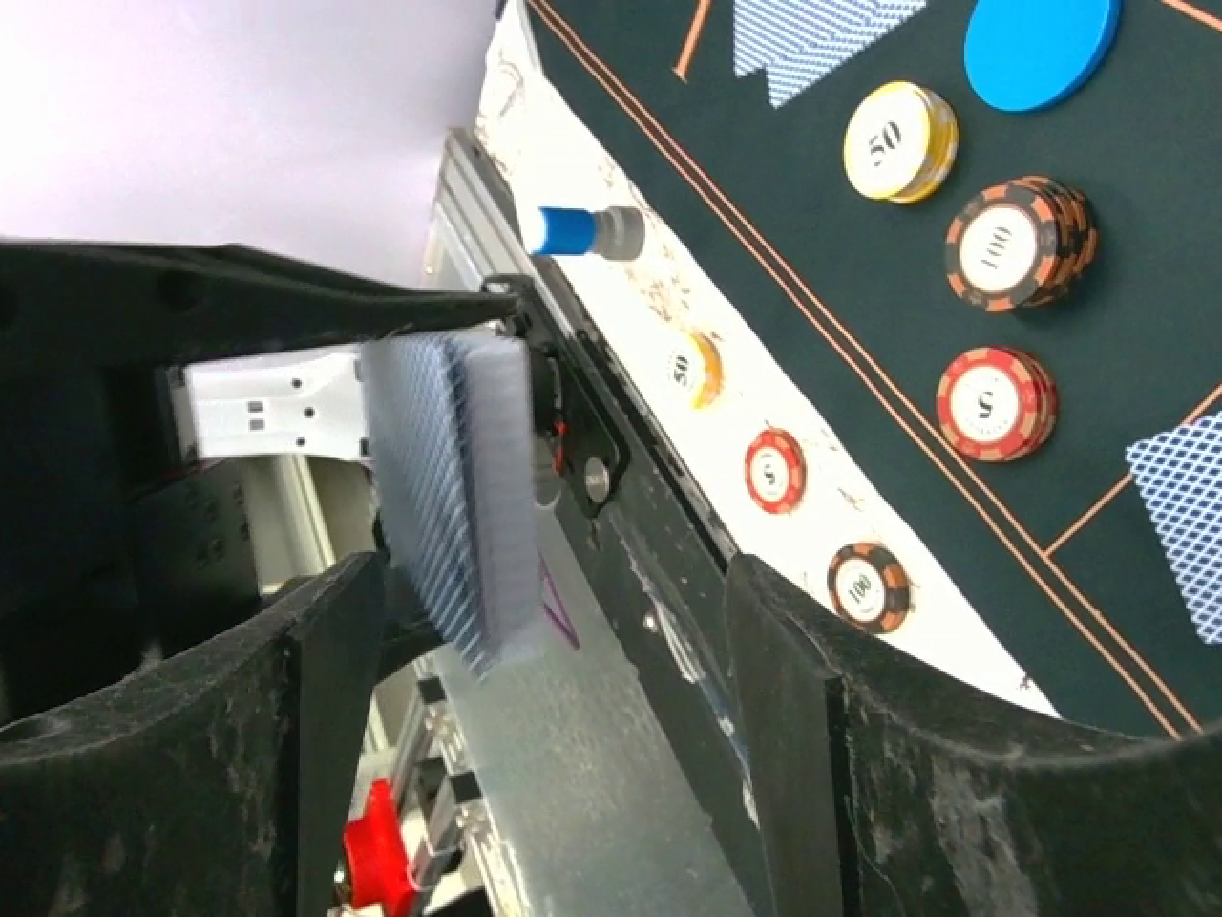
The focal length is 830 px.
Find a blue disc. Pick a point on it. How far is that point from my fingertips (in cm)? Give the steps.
Where the fingertips would meet: at (558, 568), depth ≈ 14.9 cm
Blue disc: at (1035, 39), depth ≈ 26.6 cm
Ahead = object depth - fingertip depth = 26.6 - 14.9 = 11.7 cm
Right of the fingertips ≈ 15.1 cm
Down from the fingertips ≈ -15.7 cm
Total distance = √(ahead² + right² + down²) = √(11.7² + 15.1² + (-15.7)²) = 24.7 cm
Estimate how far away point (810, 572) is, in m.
0.40
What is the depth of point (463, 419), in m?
0.15
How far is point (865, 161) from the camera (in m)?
0.32
